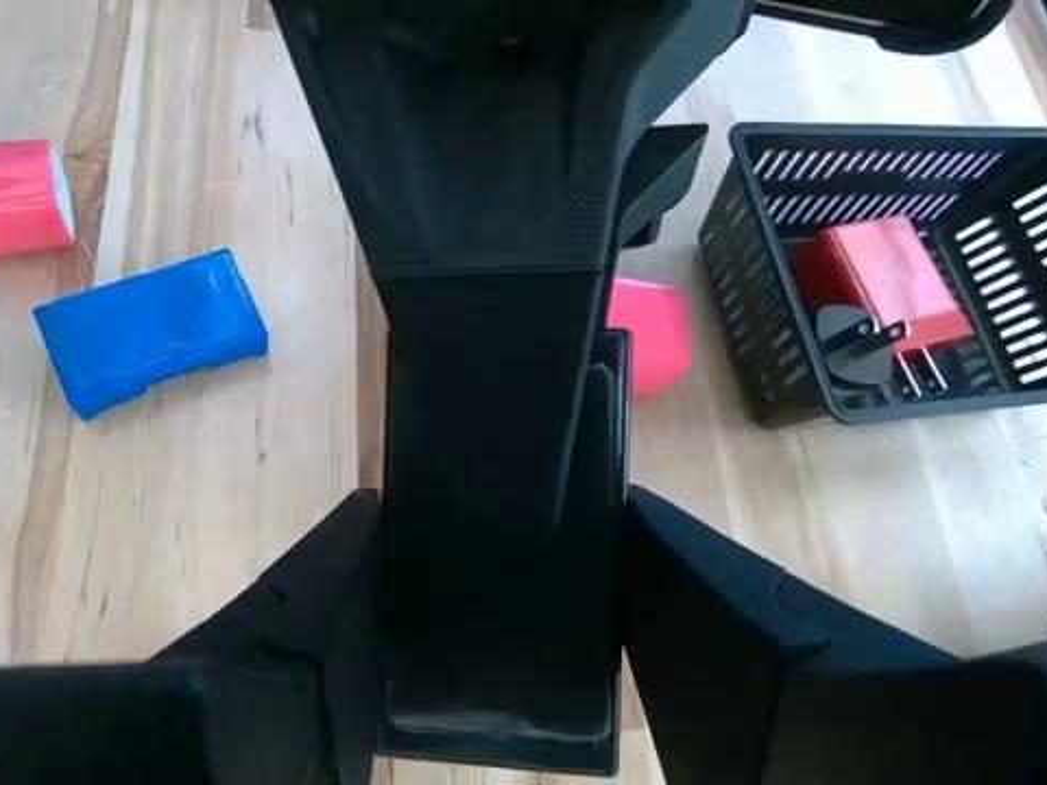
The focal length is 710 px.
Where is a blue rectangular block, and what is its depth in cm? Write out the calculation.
Location: (164, 323)
Edges: (55, 365), (249, 295)
Apparent size = √((249 - 55)² + (365 - 295)²) = 206 px
Real size ≈ 6.1 cm
Depth = focal length × real size / apparent size = 710 × 6.1 / 206 = 21.0 cm
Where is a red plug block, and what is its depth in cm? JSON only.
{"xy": [862, 264], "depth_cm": 26.9}
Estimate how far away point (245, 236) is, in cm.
25.4
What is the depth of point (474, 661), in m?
0.094
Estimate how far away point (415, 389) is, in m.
0.090
